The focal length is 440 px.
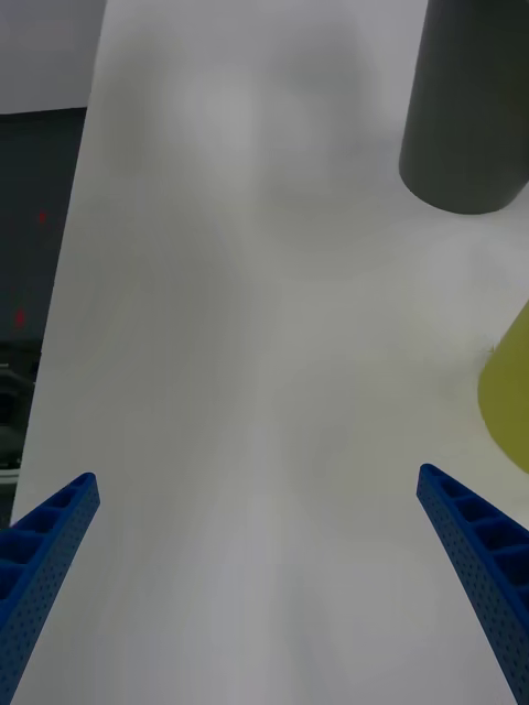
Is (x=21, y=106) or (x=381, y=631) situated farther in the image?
(x=21, y=106)

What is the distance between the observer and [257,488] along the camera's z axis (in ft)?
1.24

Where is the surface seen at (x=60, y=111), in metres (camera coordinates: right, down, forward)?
(-0.948, -1.159, 2.029)

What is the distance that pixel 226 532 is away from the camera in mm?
361

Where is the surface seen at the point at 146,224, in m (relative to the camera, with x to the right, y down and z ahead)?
(-0.141, -0.163, 0.536)

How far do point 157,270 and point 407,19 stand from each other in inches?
27.25

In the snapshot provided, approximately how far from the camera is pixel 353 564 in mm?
350

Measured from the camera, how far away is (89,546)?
356mm

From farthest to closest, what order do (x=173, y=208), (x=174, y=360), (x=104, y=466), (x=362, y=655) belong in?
(x=173, y=208) → (x=174, y=360) → (x=104, y=466) → (x=362, y=655)

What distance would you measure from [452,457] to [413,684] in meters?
0.18

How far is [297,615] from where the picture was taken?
332 mm

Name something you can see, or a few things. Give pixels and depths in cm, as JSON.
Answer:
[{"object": "gray bin", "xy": [468, 111], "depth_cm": 42.0}, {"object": "green bin", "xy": [510, 397], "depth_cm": 36.2}]

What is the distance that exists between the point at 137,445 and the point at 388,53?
749mm

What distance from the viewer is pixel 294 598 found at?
33.8 centimetres

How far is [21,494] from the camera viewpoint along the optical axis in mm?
379

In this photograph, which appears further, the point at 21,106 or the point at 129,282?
the point at 21,106

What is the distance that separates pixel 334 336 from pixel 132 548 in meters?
0.28

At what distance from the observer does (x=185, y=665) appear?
0.32 meters
